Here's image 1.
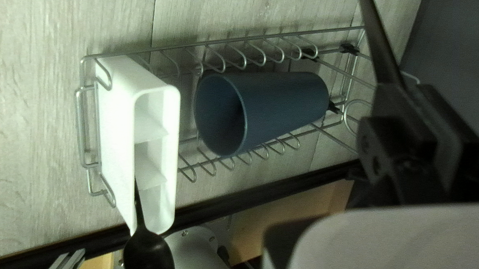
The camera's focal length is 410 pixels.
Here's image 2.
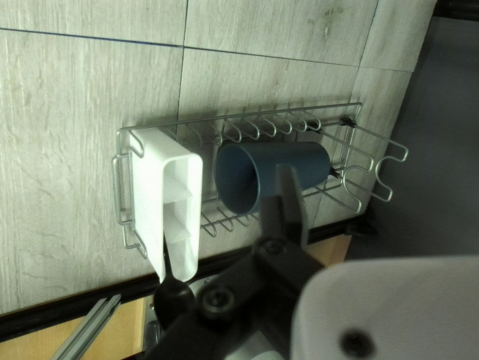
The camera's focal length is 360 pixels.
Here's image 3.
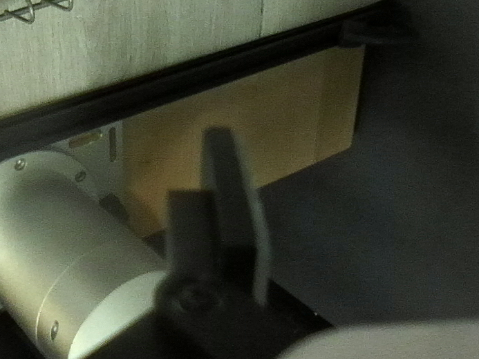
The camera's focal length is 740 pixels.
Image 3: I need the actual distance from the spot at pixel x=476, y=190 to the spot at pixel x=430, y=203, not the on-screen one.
It's about 5.5 cm.
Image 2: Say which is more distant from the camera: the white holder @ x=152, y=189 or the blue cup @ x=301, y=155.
the blue cup
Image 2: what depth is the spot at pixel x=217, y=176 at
Maybe 47.5 cm.
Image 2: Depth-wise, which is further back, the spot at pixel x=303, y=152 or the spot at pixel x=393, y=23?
That's the spot at pixel x=393, y=23.
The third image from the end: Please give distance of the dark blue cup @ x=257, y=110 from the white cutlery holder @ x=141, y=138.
approx 12.5 cm
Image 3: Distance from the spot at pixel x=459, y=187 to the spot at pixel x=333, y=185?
It's about 15.6 cm.
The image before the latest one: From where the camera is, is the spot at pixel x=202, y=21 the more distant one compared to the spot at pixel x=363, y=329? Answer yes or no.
yes
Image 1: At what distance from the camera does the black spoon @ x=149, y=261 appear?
Approximately 35.1 cm.
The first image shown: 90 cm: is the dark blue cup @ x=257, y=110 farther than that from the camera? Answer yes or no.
no
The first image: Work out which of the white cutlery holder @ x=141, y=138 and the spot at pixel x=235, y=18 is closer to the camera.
It's the white cutlery holder @ x=141, y=138.
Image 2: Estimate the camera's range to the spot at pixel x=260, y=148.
That's 43.7 cm.
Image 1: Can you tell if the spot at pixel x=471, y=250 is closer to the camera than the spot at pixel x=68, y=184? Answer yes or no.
yes
